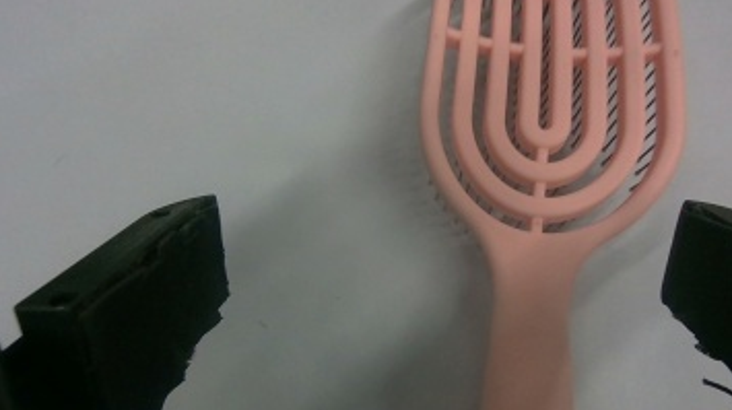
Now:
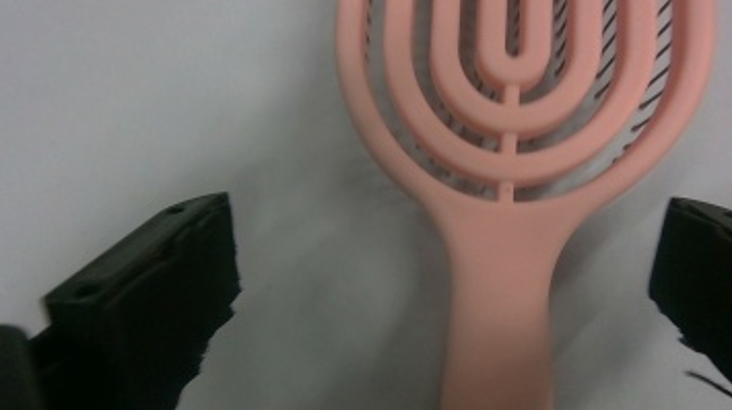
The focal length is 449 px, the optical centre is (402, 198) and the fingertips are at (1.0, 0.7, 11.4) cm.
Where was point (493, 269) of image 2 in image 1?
[527, 282]
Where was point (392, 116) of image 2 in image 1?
[456, 164]
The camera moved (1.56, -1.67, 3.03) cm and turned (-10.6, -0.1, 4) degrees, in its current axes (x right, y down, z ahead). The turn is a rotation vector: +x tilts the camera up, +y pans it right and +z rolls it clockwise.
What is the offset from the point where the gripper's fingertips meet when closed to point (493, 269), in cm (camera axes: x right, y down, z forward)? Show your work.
In image 1: (527, 282)
Lens distortion: small
With the camera's turn undone = (527, 282) rotated by (10.6, 0.1, -4) degrees = (529, 189)
Parallax in y = 189 − 269 = -80 px
Pixels from centre = 189 − 198 = -9 px
Depth = (focal length × move down − pixels from centre × move ahead) / parallax = (449 × (-1.67) − (-9) × 3.03) / (-80) = (-749.83 − (-27.27)) / (-80) = -722.56 / (-80) = 9.0 cm
Right of the camera = (x − centre x) × depth / focal length = (493 − 402) × 9.0 / 449 = 1.8 cm
Down from the camera = (y − centre y) × depth / focal length = (269 − 198) × 9.0 / 449 = 1.4 cm
From the fingertips = (right, down, depth) − fingertips = (1.8, 1.4, 9.0) − (1.0, 0.7, 11.4) = (0.8, 0.7, -2.4) cm
Between the fingers? yes
